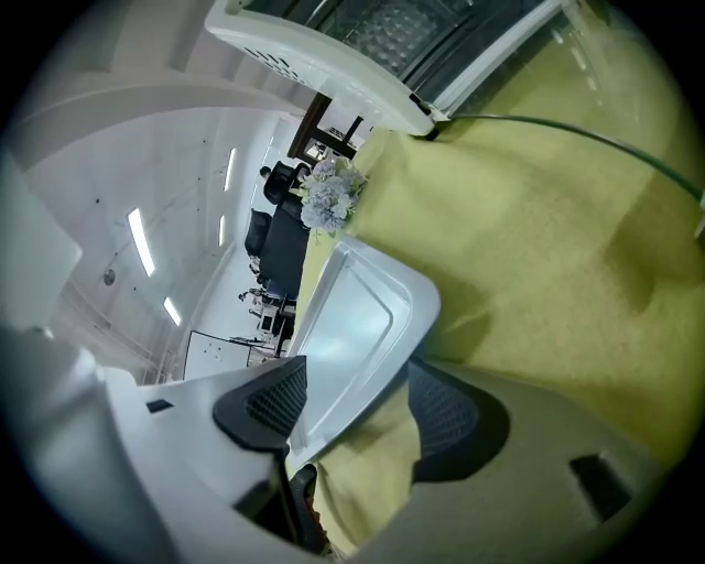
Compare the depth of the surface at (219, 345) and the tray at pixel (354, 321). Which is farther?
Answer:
The surface at (219, 345)
